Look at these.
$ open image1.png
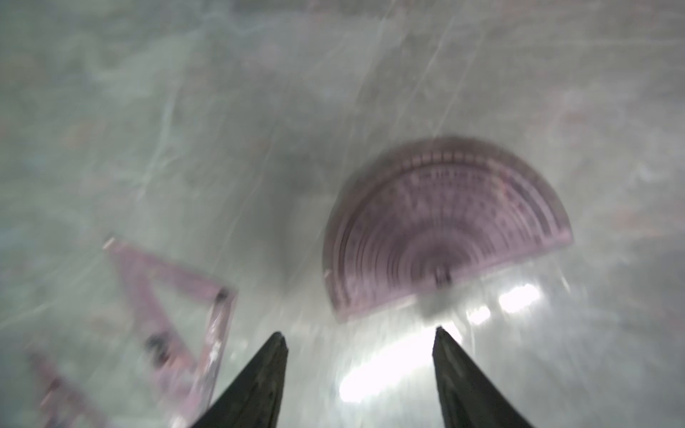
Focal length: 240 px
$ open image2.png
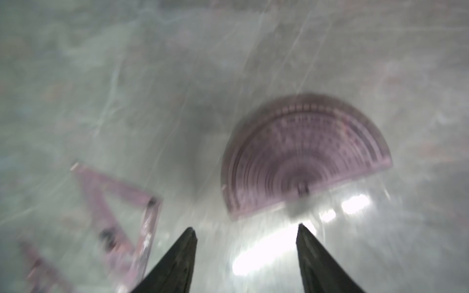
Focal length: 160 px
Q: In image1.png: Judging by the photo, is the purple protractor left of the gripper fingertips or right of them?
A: right
